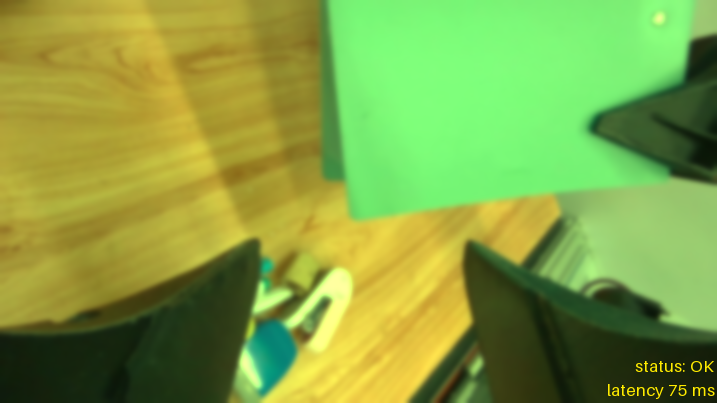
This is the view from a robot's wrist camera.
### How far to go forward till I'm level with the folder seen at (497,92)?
11.7 centimeters

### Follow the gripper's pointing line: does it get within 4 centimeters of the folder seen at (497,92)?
no

